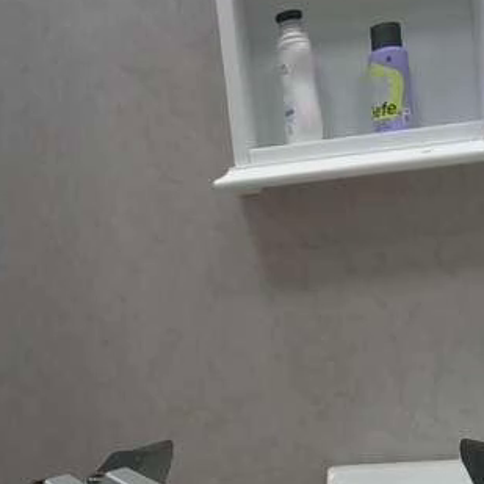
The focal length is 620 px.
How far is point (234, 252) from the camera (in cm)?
79.3
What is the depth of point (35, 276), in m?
0.839
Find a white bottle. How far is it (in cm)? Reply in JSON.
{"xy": [303, 113], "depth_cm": 68.2}
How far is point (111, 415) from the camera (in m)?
0.852
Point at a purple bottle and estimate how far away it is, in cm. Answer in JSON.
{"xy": [389, 58], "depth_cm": 66.5}
